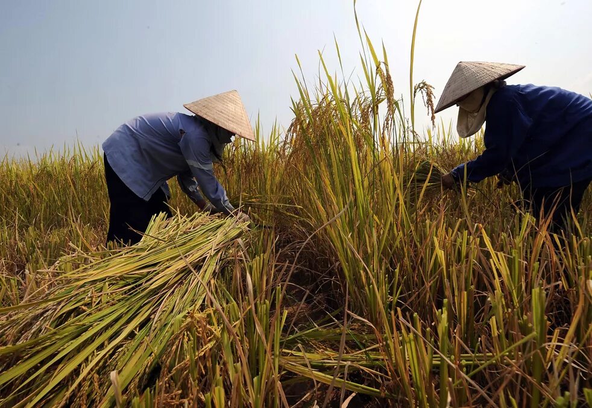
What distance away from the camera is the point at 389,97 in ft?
3.62

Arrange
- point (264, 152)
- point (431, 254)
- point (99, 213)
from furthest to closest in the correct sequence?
point (99, 213) > point (264, 152) > point (431, 254)

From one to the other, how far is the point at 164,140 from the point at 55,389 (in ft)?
5.99

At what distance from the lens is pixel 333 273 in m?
1.47

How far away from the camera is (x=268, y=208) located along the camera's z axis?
83.5 inches

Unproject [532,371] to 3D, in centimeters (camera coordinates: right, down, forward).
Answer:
(48, 34, 67)

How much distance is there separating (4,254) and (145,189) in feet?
3.22

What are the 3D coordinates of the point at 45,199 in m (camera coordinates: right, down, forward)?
(-2.48, -0.05, 3.24)

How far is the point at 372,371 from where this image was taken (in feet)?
2.61

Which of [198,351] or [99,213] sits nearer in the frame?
[198,351]

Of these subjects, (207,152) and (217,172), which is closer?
(207,152)

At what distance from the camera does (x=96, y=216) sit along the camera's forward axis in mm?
3045

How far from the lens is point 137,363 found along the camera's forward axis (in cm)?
76

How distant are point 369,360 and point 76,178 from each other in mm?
3417

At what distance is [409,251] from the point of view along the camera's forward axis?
1.15 m

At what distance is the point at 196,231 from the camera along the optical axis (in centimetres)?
148

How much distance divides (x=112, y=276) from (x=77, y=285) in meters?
0.10

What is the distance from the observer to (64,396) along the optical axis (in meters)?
0.74

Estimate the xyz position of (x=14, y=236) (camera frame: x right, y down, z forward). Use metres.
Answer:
(-2.12, 0.25, 2.47)

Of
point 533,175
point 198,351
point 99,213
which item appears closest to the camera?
point 198,351

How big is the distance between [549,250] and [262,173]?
1.67 meters

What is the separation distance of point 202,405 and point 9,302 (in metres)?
1.04

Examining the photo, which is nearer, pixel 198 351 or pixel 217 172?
pixel 198 351
